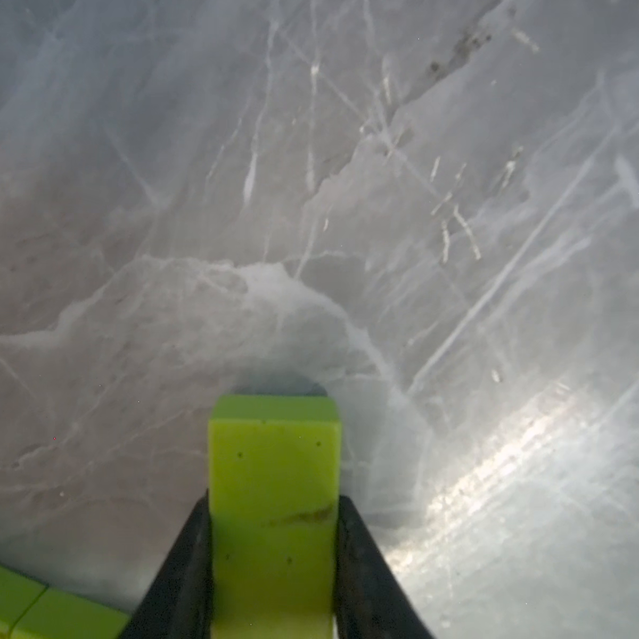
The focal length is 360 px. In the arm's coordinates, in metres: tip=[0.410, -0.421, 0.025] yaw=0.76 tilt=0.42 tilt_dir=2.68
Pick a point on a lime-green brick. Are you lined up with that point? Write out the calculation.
Lime-green brick: at (61, 615)
Spot straight below the gripper: (275, 516)
Gap right in the picture ≈ -0.063 m
Gap up in the picture ≈ -0.031 m
Picture right, in the arm's axes = (cos(yaw), sin(yaw)) = (cos(0.76), sin(0.76)) = (0.725, 0.689)
Picture up, in the arm's axes = (-sin(yaw), cos(yaw)) = (-0.689, 0.725)
Move = gap right · picture right + gap up · picture up = -0.063 · (0.725, 0.689) + (-0.031) · (-0.689, 0.725) = (-0.024, -0.066) m
Target = tip + move = (0.410, -0.421) + (-0.024, -0.066) = (0.386, -0.487) m
Length of the move = √((-0.024)² + (-0.066)²) = 0.070 m
Lined up (within 0.02 m)? 0.070 ≥ 0.02, so no
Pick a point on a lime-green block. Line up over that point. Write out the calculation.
Lime-green block: at (274, 437)
Spot straight below the gripper: (275, 516)
Gap right in the picture ≈ 0.001 m
Gap up in the picture ≈ 0.026 m
Picture right, in the arm's axes = (cos(yaw), sin(yaw)) = (cos(0.76), sin(0.76)) = (0.725, 0.689)
Picture up, in the arm's axes = (-sin(yaw), cos(yaw)) = (-0.689, 0.725)
Move = gap right · picture right + gap up · picture up = 0.001 · (0.725, 0.689) + 0.026 · (-0.689, 0.725) = (-0.017, 0.020) m
Target = tip + move = (0.410, -0.421) + (-0.017, 0.020) = (0.393, -0.401) m
Length of the move = √((-0.017)² + 0.020²) = 0.026 m
Lined up already (within 0.02 m)? 0.026 ≥ 0.02, so no
